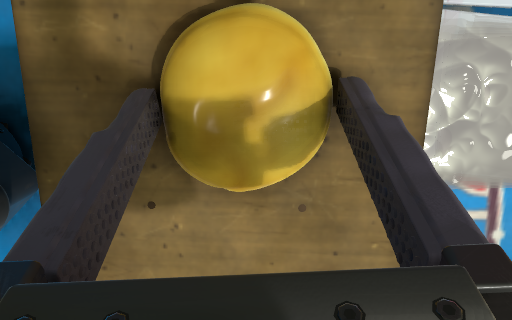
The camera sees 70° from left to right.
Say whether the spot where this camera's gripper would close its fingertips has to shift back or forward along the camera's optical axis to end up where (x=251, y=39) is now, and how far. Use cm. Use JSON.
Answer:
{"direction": "back", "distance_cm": 2.5}

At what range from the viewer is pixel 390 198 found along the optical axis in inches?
3.88

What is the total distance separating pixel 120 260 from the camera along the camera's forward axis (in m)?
0.20

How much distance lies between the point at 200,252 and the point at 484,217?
0.24 metres

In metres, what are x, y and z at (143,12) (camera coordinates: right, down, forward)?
(-0.052, -0.068, 0.169)

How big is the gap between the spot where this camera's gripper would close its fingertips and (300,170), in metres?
0.05

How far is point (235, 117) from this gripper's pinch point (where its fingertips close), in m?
0.03

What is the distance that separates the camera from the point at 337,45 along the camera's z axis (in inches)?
6.74

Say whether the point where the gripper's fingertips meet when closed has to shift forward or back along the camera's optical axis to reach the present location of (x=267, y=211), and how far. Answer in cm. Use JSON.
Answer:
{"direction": "forward", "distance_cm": 2.7}

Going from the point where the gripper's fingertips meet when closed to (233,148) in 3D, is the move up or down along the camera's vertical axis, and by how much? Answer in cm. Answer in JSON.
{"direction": "down", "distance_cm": 2.3}

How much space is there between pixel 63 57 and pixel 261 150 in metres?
0.11

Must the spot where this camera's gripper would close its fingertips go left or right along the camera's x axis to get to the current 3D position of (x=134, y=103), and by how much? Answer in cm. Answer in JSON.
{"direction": "left", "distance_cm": 4.6}

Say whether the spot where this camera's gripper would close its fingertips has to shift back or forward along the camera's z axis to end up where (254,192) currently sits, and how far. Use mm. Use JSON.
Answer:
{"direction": "forward", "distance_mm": 25}

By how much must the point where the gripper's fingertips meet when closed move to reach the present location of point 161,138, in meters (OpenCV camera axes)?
(-0.044, 0.017, 0.018)

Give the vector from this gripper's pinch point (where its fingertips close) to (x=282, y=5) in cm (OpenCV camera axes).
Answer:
(1.6, -4.4, 0.1)

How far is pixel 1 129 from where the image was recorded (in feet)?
0.89

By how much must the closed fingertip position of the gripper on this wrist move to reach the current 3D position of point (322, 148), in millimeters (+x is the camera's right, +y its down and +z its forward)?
(38, 22, 18)

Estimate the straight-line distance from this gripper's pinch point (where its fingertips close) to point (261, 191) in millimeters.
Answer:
51

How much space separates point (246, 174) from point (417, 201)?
0.08 m

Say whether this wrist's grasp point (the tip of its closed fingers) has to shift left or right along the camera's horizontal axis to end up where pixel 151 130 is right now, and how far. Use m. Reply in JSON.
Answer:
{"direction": "left", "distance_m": 0.040}
